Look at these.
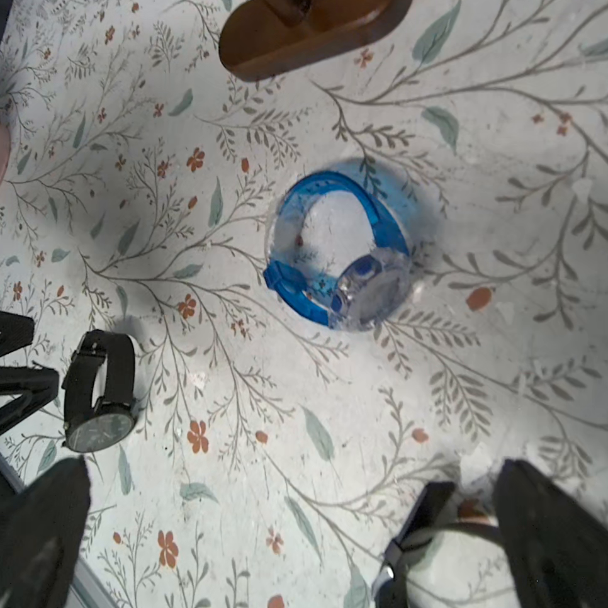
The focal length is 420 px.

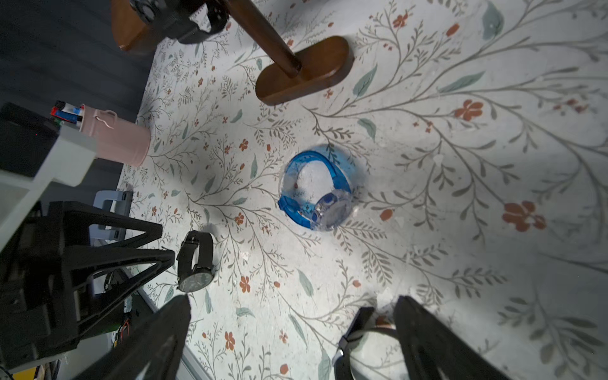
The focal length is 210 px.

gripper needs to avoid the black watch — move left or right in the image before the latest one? right
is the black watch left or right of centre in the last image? left
